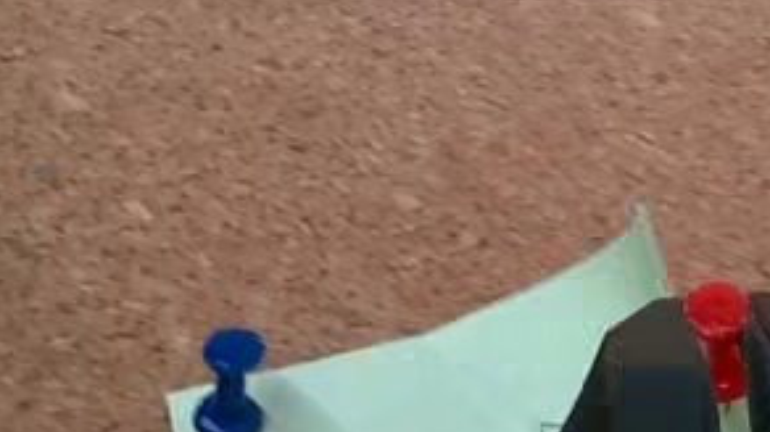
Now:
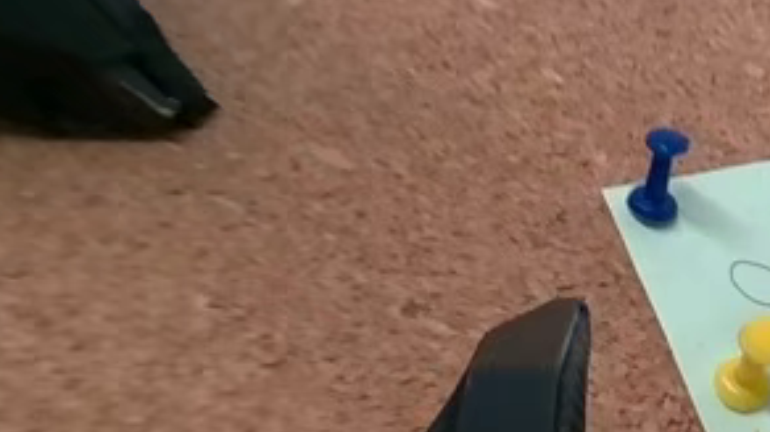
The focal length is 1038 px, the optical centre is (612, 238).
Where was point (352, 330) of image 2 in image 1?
out of view
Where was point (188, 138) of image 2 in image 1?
out of view
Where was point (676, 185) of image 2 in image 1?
[266, 387]
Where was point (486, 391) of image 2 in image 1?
on the gripper
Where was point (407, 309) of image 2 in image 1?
out of view
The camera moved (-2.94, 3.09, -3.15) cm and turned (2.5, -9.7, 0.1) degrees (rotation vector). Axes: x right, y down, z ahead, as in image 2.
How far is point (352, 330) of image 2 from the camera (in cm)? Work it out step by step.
In image 1: out of view, so can't triangulate
Depth ≈ 13.9 cm
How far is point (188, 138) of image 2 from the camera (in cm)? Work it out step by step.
In image 1: out of view, so can't triangulate
Depth ≈ 16.4 cm
